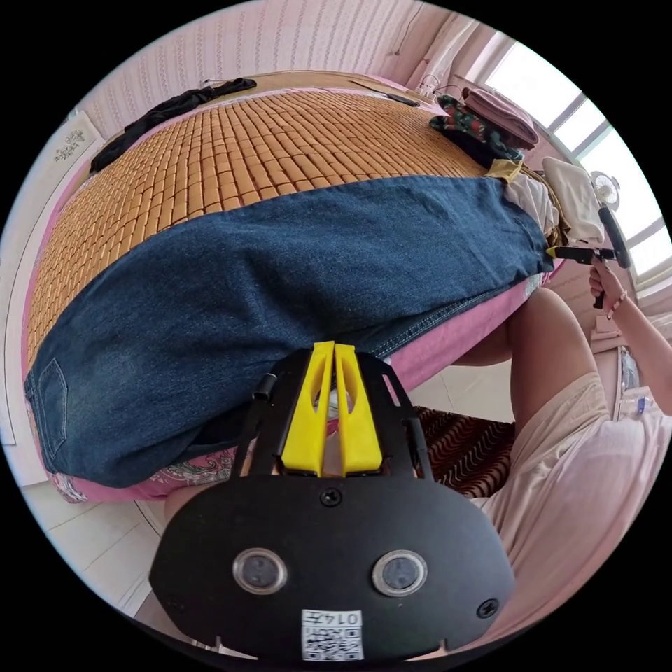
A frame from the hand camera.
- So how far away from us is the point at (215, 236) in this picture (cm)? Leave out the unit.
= 14.6
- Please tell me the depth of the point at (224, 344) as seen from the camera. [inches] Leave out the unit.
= 5.8
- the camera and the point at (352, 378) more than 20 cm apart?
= No
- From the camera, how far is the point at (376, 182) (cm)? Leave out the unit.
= 21.0
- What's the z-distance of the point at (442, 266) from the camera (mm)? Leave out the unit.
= 200
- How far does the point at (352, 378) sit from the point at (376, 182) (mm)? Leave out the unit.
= 262
